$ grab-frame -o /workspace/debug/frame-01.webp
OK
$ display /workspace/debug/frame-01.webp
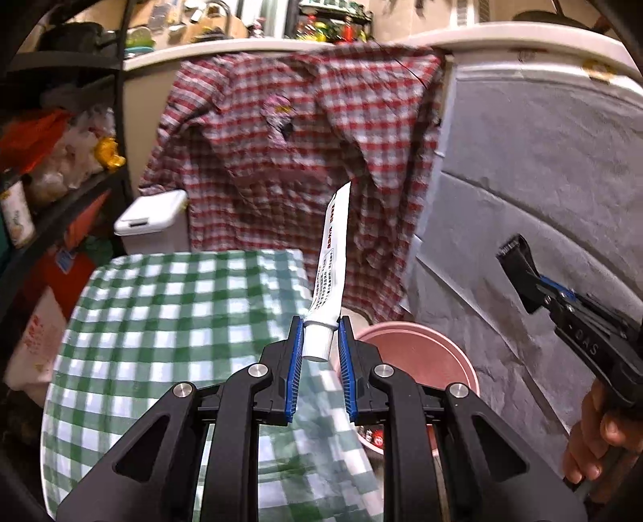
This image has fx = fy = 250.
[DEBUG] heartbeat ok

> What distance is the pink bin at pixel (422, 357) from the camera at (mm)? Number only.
433
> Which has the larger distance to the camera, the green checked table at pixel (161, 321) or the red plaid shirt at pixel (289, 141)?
red plaid shirt
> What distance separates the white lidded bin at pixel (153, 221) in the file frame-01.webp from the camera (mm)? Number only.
528
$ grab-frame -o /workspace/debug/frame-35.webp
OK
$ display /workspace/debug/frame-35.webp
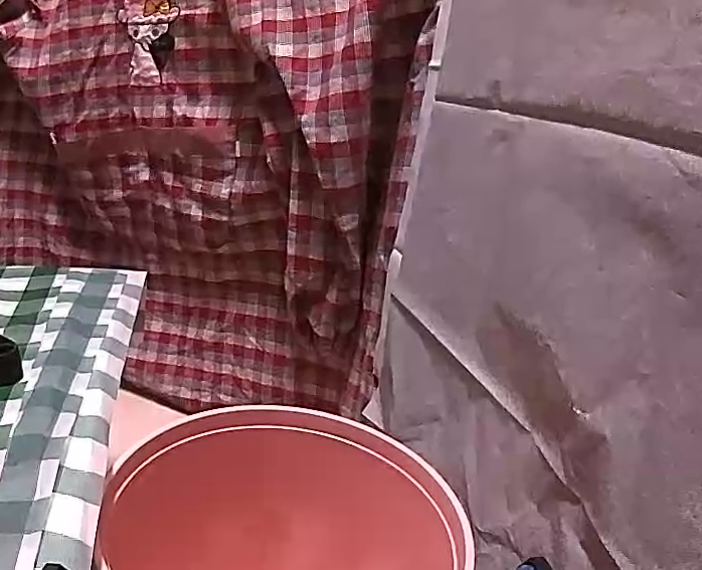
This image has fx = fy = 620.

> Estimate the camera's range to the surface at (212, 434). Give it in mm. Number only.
460
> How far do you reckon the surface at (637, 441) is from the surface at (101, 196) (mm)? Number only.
797
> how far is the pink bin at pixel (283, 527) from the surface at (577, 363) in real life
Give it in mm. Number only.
310
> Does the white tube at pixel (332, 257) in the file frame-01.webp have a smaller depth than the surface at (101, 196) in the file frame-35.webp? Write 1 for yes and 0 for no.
1
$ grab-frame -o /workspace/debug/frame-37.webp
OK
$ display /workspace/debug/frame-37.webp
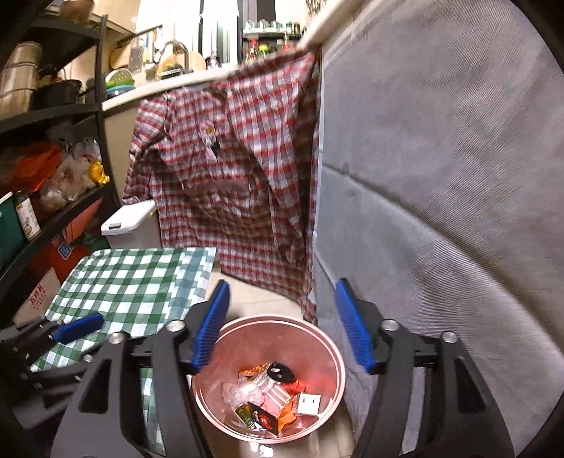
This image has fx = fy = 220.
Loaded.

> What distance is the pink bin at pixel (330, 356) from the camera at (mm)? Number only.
328
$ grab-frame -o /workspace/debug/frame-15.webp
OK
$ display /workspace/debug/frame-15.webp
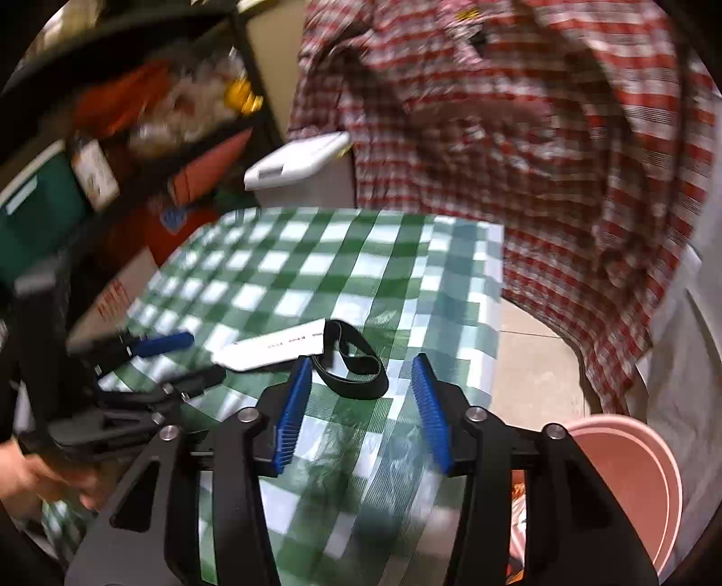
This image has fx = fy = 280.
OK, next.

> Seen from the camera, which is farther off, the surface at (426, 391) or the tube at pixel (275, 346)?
tube at pixel (275, 346)
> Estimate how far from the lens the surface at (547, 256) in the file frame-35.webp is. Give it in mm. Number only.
362
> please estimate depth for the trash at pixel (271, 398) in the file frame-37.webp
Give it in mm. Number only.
388
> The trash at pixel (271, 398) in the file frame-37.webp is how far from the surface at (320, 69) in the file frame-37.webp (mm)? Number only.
731
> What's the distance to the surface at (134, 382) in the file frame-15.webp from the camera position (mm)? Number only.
227
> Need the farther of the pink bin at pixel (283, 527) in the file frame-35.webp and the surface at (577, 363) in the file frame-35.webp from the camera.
pink bin at pixel (283, 527) in the file frame-35.webp
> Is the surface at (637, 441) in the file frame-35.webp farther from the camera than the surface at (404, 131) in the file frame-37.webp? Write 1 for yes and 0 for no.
1
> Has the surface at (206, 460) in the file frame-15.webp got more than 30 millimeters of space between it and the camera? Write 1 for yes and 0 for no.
1
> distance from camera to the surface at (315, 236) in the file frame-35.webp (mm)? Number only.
678
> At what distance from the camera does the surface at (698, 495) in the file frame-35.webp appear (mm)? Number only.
218
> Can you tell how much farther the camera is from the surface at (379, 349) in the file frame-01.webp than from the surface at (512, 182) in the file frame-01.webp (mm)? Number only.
168
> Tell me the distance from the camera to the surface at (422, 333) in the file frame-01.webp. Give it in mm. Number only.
421
